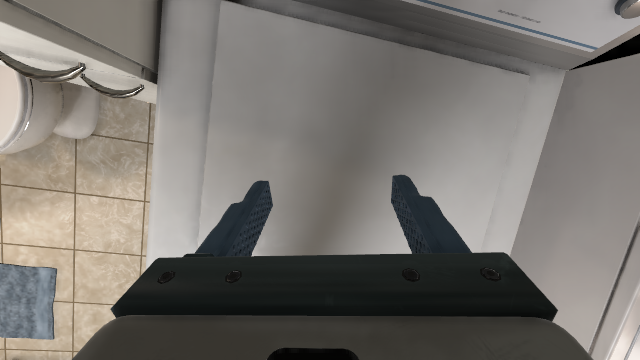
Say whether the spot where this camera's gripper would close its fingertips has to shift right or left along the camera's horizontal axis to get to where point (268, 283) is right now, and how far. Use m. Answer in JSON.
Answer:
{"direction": "left", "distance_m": 0.021}

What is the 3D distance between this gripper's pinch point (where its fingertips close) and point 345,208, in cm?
27.0

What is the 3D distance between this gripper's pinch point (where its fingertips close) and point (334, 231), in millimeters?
282

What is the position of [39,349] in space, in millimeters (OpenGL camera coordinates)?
(-1537, -929, -1326)

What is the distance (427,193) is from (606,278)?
50.3cm

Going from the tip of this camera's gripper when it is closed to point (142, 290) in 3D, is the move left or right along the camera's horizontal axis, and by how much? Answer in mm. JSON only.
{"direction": "left", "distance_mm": 57}

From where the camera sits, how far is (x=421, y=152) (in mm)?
427

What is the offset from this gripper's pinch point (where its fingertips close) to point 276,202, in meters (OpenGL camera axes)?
(-0.081, -0.031, -0.247)

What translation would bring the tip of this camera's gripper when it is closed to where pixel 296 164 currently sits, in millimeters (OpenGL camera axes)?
(-46, 33, -240)

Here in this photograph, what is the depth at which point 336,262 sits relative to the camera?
0.073m

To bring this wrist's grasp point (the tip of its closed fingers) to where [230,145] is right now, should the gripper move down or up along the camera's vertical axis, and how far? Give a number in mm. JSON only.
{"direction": "up", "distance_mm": 62}

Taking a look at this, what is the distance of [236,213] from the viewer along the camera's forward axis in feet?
0.411

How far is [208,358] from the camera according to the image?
50mm

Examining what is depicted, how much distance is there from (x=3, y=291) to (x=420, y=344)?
211.1cm

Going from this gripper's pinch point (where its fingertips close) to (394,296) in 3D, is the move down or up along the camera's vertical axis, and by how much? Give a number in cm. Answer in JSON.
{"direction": "down", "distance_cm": 2.2}

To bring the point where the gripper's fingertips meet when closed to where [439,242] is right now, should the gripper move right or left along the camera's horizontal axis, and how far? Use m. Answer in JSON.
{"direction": "right", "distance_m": 0.040}

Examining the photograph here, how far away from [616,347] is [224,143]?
0.903 m

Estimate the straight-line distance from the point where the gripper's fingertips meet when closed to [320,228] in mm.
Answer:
276

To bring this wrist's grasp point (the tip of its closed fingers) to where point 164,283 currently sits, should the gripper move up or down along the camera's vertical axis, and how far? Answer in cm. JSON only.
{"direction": "down", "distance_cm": 2.3}

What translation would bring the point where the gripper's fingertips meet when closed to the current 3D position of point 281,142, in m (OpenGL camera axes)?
(-0.070, 0.068, -0.231)
